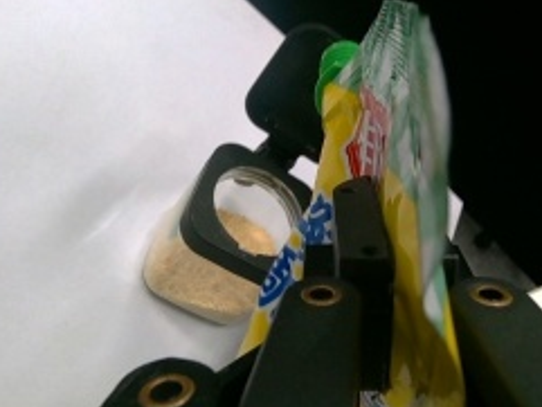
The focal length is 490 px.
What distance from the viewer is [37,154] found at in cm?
32.0

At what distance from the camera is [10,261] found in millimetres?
279

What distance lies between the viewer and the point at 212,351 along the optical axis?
0.31 m

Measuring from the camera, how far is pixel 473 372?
0.213 feet

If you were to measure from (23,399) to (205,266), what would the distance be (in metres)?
0.11

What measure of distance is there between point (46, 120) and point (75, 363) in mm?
159

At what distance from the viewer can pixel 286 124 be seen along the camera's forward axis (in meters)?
0.29

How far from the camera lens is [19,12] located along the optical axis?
367 millimetres

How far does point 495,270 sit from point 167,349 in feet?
4.88

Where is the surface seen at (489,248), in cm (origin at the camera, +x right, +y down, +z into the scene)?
(74.3, 15.3, 158.2)

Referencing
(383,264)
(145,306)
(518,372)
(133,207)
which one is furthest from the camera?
(133,207)

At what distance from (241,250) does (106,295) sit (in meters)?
0.09

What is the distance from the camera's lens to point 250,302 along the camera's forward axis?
301 mm

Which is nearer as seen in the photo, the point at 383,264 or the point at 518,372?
the point at 518,372

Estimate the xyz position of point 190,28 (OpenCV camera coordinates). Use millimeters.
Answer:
(-71, -158, 451)

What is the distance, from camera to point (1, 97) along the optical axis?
326 millimetres

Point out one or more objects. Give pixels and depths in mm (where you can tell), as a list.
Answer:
- jar (214, 250): 252 mm
- pouch (401, 313)

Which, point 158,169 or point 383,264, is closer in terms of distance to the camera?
point 383,264
